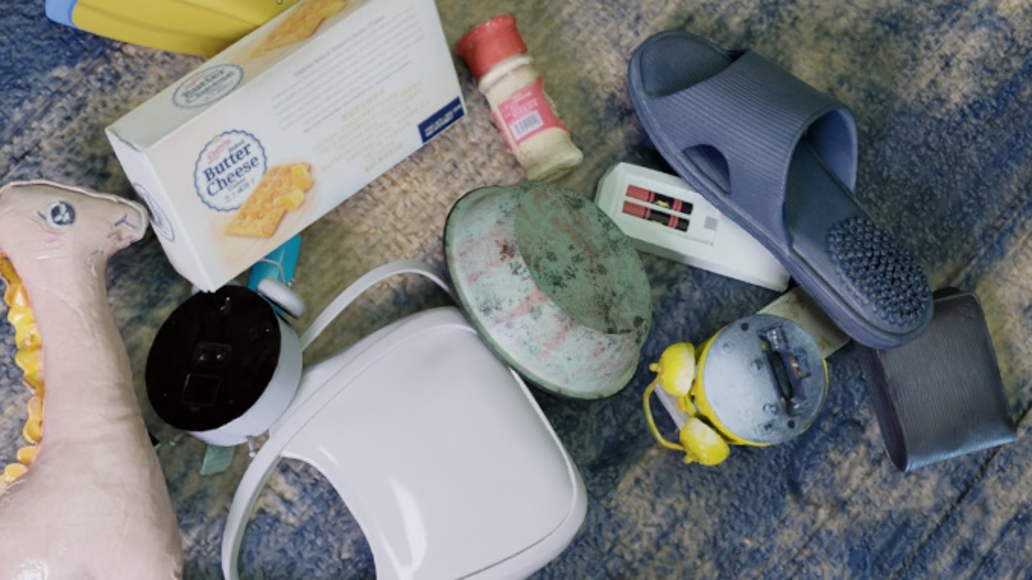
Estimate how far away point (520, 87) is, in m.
0.883
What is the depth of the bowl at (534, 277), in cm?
86.0
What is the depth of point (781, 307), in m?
0.928
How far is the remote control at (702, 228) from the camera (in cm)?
92.7
